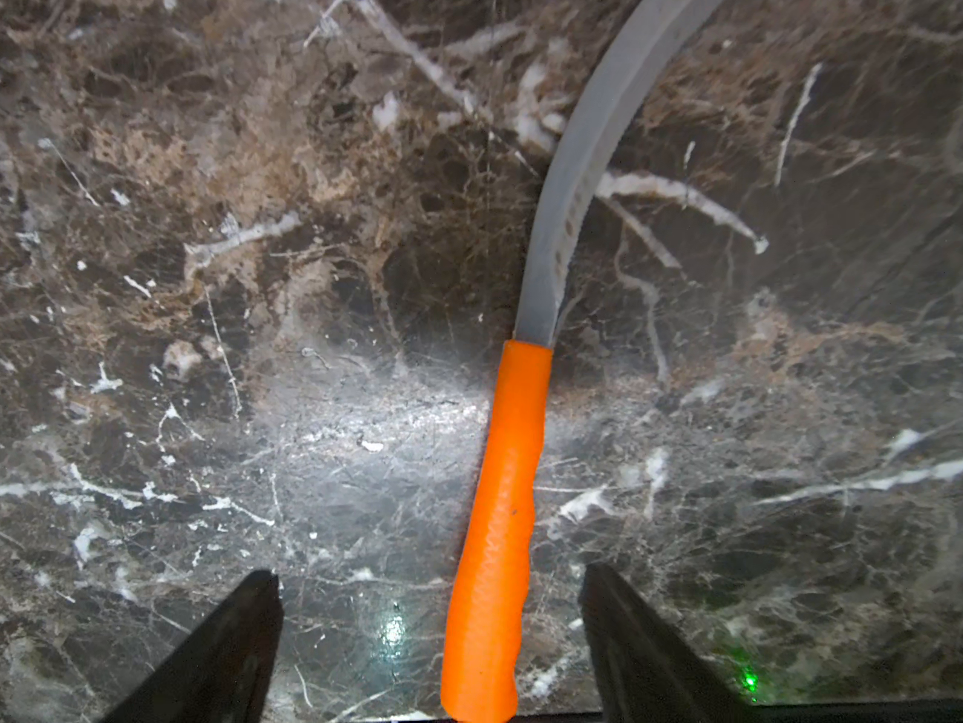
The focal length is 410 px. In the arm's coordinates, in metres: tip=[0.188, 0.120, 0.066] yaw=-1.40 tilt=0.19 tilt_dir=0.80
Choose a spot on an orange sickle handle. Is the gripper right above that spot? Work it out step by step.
Orange sickle handle: pixel (484, 625)
Where the gripper would land: (452, 451)
Gap right in the image ≈ 0.015 m
Gap up in the image ≈ -0.056 m
Image right, in the arm's axes = (cos(yaw), sin(yaw)) = (cos(-1.40), sin(-1.40)) = (0.170, -0.985)
Image up, in the arm's axes = (-sin(yaw), cos(yaw)) = (0.985, 0.170)
Move = gap right × image right + gap up × image up = 0.015 × (0.170, -0.985) + (-0.056) × (0.985, 0.170) = (-0.053, -0.024) m
Goal = tip + move = (0.188, 0.120) + (-0.053, -0.024) = (0.135, 0.096) m
Distance to move = √((-0.053)² + (-0.024)²) = 0.058 m
Lined up (within 0.02 m)? 0.058 ≥ 0.02, so no
